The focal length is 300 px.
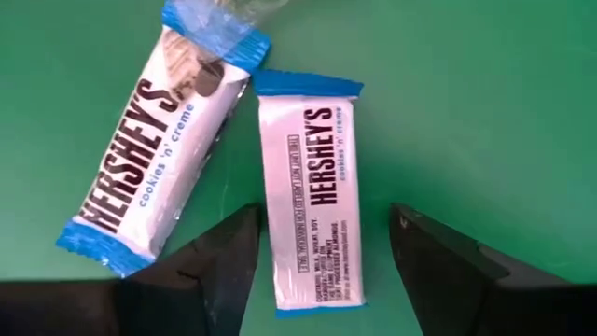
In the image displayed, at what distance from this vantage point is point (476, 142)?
103 mm

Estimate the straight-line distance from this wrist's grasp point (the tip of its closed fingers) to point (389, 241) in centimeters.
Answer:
2.4

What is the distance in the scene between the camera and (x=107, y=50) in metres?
0.098

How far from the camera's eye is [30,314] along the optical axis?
36 mm

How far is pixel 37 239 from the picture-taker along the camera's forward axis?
110 mm

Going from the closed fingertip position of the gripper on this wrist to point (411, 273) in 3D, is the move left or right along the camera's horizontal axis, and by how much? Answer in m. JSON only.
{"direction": "right", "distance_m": 0.024}

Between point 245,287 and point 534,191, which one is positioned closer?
point 245,287

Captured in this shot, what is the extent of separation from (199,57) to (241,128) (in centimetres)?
2.5

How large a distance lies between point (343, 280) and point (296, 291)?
16mm

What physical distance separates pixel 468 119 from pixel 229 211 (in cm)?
8.8

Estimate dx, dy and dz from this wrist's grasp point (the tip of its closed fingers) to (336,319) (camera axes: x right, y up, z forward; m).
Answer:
(0.004, -0.039, 0.005)

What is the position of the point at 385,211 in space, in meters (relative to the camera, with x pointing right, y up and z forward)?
(0.031, -0.016, 0.108)

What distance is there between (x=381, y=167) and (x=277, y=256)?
0.151 feet

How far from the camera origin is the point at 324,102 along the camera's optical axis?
0.091 meters

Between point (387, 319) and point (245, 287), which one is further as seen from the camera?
point (387, 319)

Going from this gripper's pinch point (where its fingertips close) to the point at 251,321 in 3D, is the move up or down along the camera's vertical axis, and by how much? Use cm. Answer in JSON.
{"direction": "down", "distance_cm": 4.1}

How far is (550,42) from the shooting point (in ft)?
0.320

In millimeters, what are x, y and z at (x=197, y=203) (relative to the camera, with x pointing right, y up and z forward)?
(-35, -13, 107)

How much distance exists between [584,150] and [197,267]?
12.9 centimetres

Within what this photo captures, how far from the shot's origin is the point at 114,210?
0.098 metres

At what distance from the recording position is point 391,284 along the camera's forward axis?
112 millimetres

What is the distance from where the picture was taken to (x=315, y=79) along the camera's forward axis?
0.096m

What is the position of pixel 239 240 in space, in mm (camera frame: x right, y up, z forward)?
(-15, -19, 77)
